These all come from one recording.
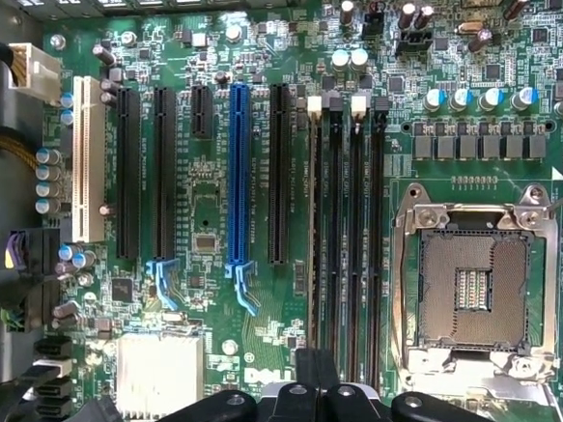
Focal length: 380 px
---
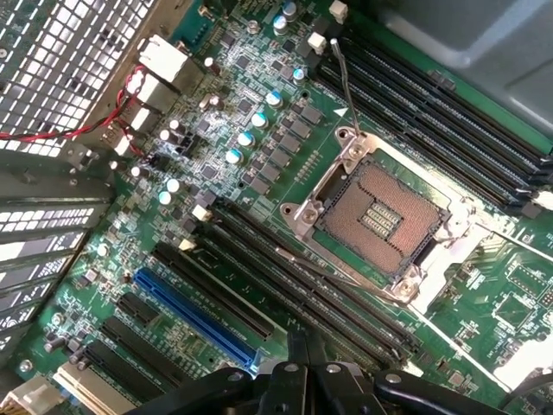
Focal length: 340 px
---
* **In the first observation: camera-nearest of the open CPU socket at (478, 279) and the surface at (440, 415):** the surface at (440, 415)
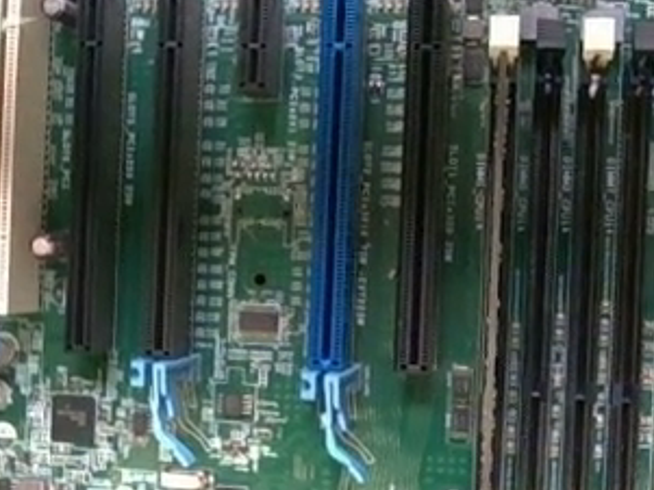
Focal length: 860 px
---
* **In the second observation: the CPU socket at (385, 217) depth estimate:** 201 millimetres
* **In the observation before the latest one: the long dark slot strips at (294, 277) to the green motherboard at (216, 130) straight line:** 102 millimetres
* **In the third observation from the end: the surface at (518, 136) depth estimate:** 177 millimetres
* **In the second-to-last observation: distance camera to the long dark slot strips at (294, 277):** 204 millimetres
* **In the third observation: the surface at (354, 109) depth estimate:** 203 millimetres
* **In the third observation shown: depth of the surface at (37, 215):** 222 millimetres
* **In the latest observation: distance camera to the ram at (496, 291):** 197 millimetres
